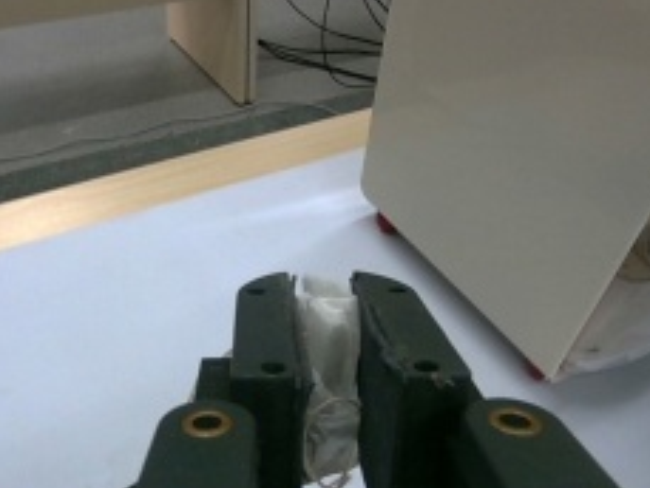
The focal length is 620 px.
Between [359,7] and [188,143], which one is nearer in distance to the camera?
[188,143]

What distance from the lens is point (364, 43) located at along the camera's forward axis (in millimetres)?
2195

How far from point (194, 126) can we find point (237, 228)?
56.52 inches

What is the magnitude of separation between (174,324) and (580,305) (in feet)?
0.61

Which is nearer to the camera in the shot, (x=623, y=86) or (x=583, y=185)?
(x=623, y=86)

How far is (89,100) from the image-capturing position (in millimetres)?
1787

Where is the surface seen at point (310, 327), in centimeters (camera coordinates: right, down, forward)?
(-0.3, 1.4, 10.2)

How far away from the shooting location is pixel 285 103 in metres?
1.88

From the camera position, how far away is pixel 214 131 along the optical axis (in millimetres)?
1722

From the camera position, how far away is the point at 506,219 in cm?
27.6

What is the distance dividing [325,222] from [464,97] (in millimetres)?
128

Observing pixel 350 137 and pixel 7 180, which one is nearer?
pixel 350 137

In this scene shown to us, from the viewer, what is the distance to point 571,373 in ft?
0.91

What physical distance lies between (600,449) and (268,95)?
174.8 centimetres

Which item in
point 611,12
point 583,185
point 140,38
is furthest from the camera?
point 140,38

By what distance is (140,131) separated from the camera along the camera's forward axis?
5.532ft

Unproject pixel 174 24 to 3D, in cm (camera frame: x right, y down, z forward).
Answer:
(-50.5, -73.2, 206.2)

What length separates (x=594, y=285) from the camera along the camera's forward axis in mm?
244

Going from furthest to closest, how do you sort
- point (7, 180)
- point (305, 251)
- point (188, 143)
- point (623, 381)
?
point (188, 143) > point (7, 180) > point (305, 251) > point (623, 381)

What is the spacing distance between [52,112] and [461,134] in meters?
1.70

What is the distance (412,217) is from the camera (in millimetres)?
335

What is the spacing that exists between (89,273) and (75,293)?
0.02 m

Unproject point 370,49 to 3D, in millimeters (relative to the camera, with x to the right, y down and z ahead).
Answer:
(149, -660, 2163)
